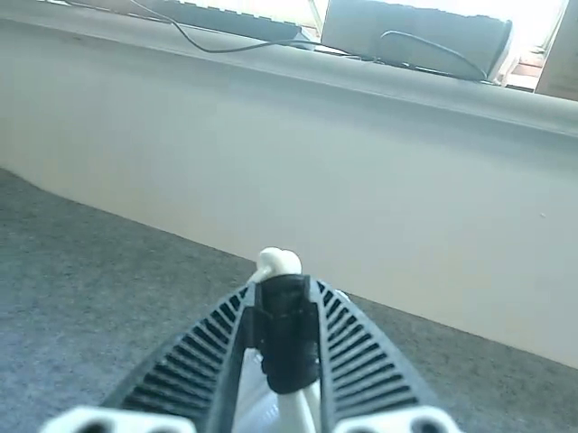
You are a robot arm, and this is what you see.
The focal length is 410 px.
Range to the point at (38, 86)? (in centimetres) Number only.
63.4
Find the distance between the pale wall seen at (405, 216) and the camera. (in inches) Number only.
18.7
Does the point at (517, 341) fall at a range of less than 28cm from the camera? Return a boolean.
false
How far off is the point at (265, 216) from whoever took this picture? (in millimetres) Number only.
548
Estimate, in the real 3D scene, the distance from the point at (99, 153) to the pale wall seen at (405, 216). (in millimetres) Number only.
469
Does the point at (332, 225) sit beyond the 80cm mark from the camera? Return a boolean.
false
